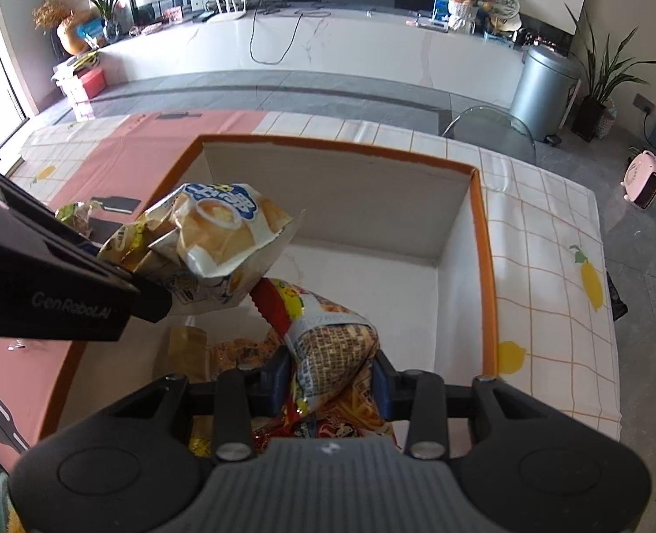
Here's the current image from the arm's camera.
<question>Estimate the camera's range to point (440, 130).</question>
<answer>115.7 centimetres</answer>
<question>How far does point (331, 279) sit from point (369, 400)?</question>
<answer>17.2 centimetres</answer>
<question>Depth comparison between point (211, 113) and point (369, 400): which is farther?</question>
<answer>point (211, 113)</answer>
